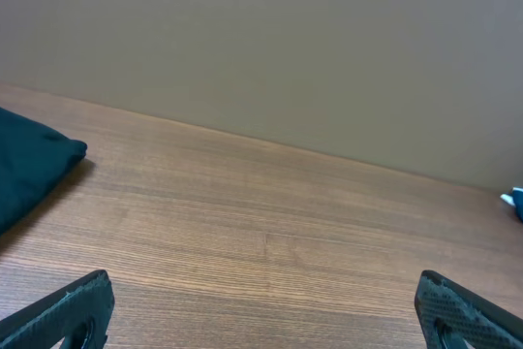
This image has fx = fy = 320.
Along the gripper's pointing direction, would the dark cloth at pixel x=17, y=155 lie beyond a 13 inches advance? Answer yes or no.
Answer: No
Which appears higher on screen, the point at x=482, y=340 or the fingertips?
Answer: The fingertips
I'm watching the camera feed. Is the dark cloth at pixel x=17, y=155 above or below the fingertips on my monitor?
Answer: Above
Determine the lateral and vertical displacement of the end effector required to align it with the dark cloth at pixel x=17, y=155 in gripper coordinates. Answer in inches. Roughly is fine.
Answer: 10 inches left, then 2 inches down
